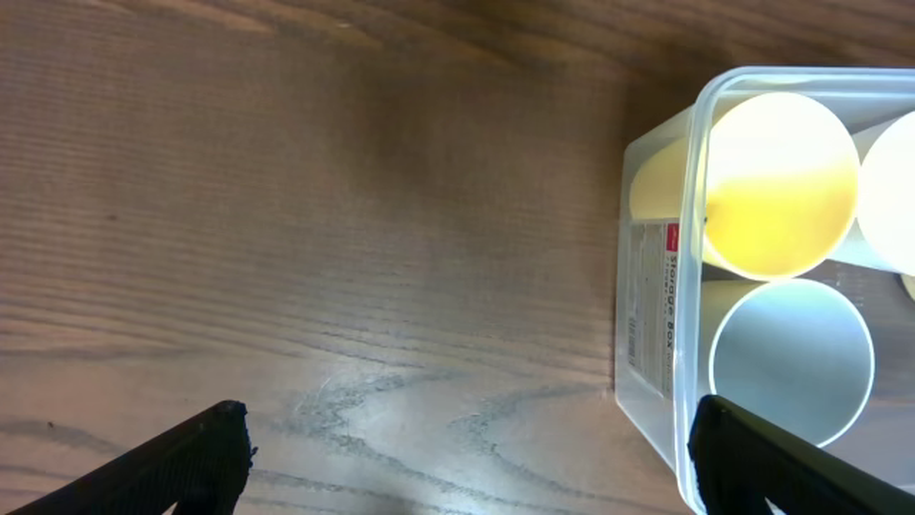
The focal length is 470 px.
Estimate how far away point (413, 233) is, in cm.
26.9
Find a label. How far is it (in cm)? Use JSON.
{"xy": [652, 238], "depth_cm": 22.5}
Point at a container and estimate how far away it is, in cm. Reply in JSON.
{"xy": [868, 95], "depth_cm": 19.3}
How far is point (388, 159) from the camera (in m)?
0.264
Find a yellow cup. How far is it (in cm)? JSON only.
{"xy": [782, 155], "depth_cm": 21.5}
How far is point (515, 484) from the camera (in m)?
0.285
